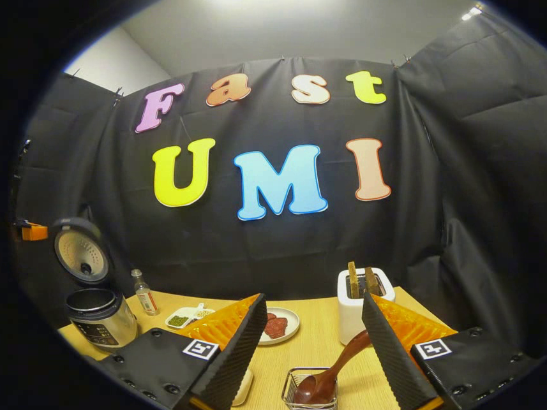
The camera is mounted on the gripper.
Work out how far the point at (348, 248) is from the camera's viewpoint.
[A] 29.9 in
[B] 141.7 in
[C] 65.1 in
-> A
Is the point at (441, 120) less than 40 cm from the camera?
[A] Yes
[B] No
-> B
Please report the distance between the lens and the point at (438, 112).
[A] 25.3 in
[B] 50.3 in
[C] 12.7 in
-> A
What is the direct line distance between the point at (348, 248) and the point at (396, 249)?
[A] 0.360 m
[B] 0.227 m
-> B
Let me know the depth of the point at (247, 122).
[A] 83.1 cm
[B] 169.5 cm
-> A
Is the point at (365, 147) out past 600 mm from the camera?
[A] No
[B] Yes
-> B
